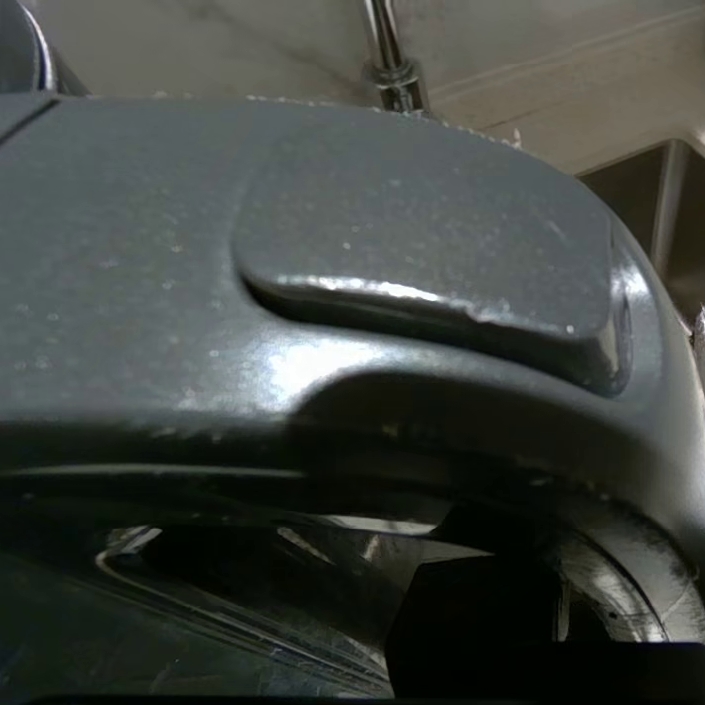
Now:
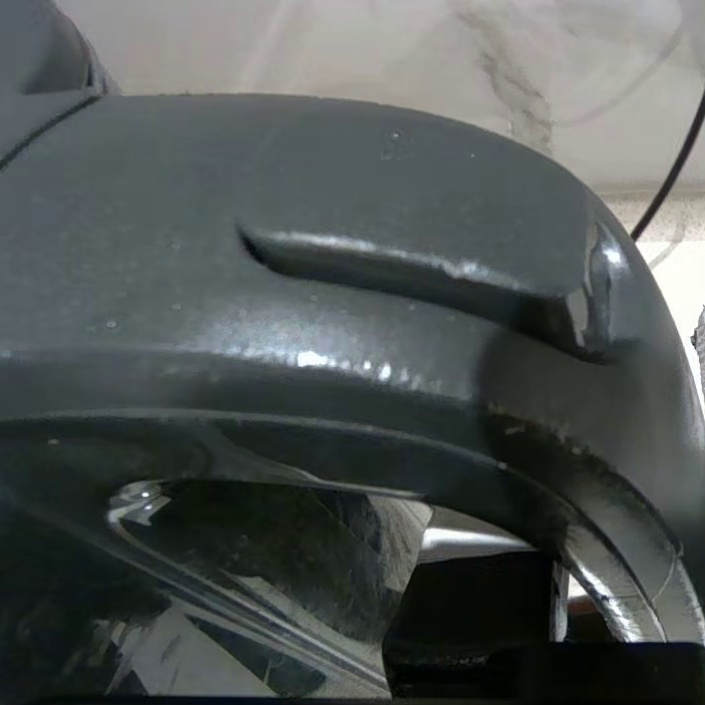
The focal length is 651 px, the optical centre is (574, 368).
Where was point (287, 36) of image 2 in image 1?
out of view
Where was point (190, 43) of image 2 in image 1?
out of view
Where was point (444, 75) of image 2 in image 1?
out of view
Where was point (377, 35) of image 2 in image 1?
out of view
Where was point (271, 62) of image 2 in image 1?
out of view
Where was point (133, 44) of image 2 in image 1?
out of view
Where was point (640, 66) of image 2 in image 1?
out of view
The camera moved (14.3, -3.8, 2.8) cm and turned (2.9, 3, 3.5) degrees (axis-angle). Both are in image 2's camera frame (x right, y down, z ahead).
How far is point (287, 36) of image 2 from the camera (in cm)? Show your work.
In image 1: out of view, so can't triangulate
Estimated depth ≈ 37.9 cm
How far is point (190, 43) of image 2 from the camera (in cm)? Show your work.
In image 1: out of view, so can't triangulate
Estimated depth ≈ 37.7 cm
